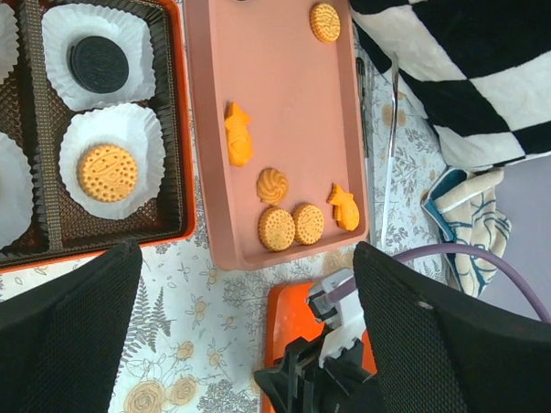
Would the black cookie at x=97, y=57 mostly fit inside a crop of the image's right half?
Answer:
No.
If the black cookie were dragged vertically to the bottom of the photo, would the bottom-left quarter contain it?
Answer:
Yes.
